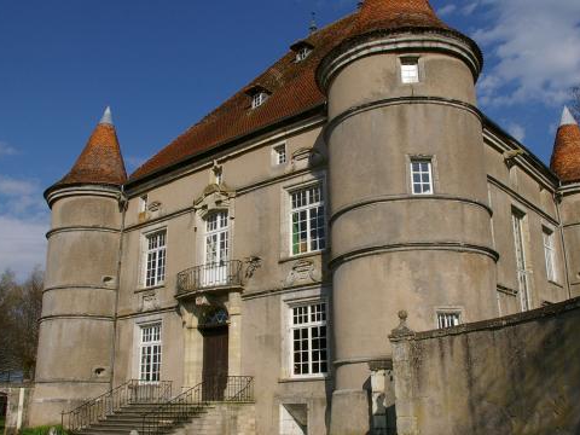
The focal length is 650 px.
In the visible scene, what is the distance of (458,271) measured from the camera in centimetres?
1344

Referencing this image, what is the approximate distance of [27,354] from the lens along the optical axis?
46776 millimetres

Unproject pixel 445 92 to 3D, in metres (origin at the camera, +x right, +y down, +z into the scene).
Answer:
(3.57, -2.88, 14.91)

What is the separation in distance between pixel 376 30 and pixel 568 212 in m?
11.7

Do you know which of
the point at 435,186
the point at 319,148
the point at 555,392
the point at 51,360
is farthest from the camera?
the point at 51,360

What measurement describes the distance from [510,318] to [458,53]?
28.6 ft

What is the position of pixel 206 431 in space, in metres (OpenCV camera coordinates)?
(-1.99, 5.10, 15.61)

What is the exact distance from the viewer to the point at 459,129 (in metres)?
14.8

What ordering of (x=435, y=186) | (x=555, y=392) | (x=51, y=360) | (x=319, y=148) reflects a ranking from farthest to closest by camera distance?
1. (x=51, y=360)
2. (x=319, y=148)
3. (x=435, y=186)
4. (x=555, y=392)

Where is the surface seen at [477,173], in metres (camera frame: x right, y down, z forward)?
(4.28, -1.00, 14.73)

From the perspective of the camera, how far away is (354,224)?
1432 cm

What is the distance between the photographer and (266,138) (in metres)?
18.8

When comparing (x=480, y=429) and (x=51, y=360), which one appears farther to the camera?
(x=51, y=360)

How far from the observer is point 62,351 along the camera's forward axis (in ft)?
71.0

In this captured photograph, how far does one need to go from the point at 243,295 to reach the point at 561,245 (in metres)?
11.5

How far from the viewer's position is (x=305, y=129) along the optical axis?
701 inches

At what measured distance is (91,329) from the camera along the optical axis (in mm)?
22012

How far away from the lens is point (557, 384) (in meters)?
7.55

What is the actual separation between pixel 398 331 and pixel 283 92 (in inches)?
476

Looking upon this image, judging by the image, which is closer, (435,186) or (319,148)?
(435,186)

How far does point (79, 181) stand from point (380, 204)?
13.2 metres

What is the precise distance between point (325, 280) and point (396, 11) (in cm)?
680

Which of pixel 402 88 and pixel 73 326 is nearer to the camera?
pixel 402 88
